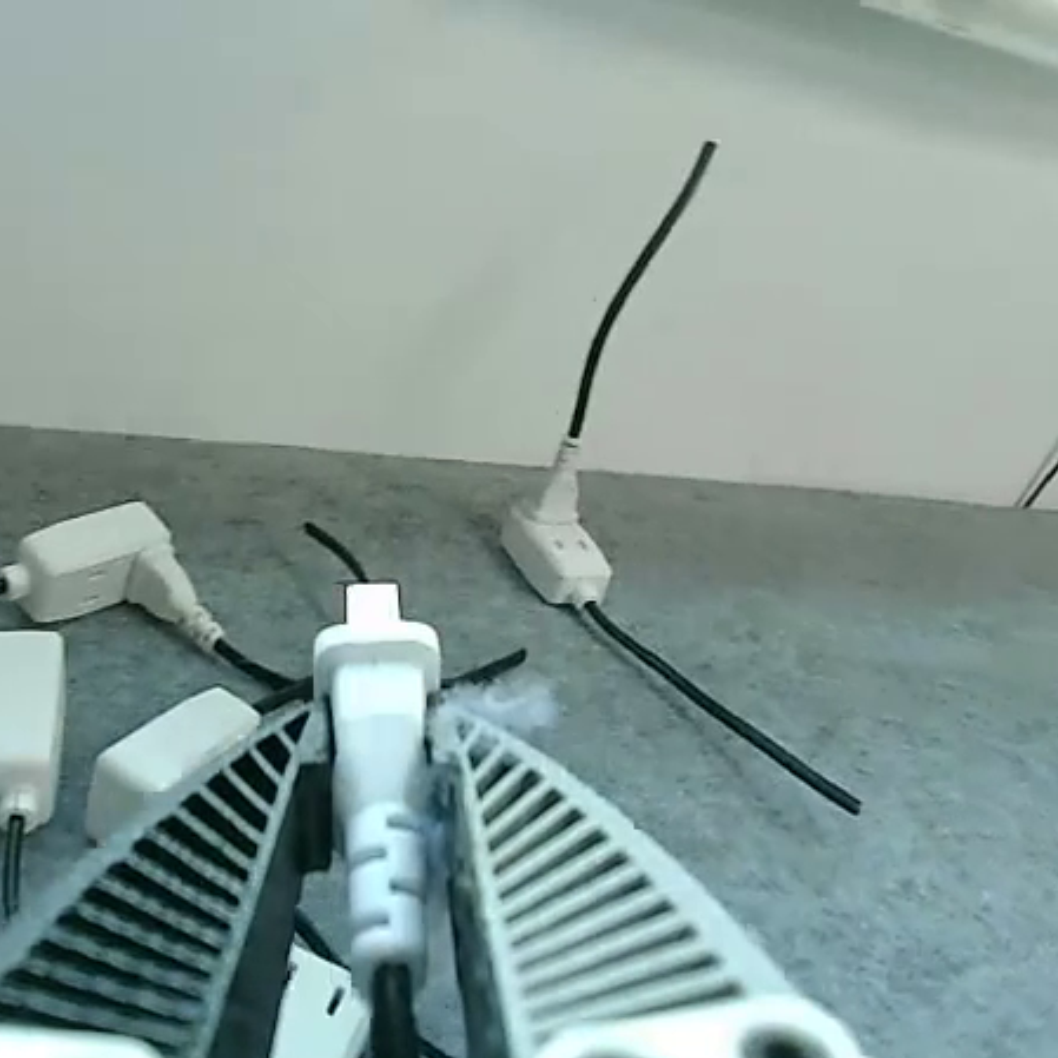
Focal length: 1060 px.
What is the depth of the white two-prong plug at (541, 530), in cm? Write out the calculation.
Physical size ≈ 3.6 cm
Endpoints: (501, 541), (579, 521)
Size in pixels = √((579 - 501)² + (541 - 521)²) = 81 px
Distance from the camera = focal length · physical size / size in pixels = 1060 · 3.6 / 81 = 47.1 cm
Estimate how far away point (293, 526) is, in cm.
45.8
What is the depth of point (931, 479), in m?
0.688
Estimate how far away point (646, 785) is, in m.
0.363
